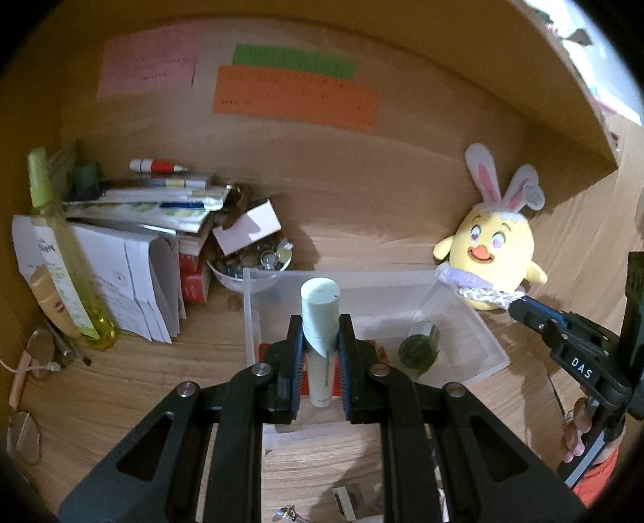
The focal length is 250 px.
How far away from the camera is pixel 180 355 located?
0.718ft

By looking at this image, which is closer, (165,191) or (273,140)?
(165,191)

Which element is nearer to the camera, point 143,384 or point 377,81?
point 143,384

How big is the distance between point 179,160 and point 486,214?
1.488 feet

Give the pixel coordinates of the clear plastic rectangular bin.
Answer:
(463,318)

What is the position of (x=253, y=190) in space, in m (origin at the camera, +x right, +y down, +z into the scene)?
(-0.090, -0.092, 0.311)

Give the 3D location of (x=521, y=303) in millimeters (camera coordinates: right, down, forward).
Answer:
(179, 39, 165)

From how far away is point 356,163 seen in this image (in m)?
0.320

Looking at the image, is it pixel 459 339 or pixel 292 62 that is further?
pixel 459 339

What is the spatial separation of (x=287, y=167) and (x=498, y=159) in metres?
0.379

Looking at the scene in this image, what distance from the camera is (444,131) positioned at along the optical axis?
0.307 metres

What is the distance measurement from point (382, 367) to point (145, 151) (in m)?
0.345

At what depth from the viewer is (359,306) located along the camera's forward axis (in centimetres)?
31.0

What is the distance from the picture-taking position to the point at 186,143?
251 millimetres

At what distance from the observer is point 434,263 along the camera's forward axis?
1.516ft

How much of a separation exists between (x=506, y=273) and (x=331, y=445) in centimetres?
33.3

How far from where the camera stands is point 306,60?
222 millimetres

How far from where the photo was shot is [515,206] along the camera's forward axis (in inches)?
12.44
